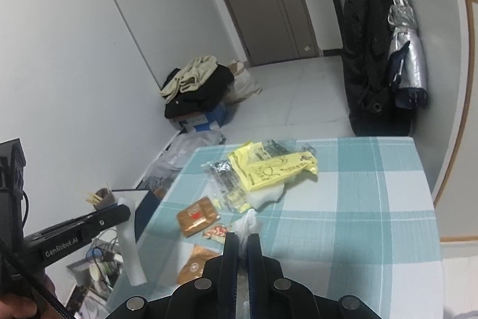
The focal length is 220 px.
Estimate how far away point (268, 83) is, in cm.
180.8
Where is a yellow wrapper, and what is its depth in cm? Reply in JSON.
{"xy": [261, 174], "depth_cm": 29.6}
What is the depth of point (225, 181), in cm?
37.0
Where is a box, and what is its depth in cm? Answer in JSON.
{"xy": [210, 121], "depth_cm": 142.7}
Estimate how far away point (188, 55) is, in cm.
153.9
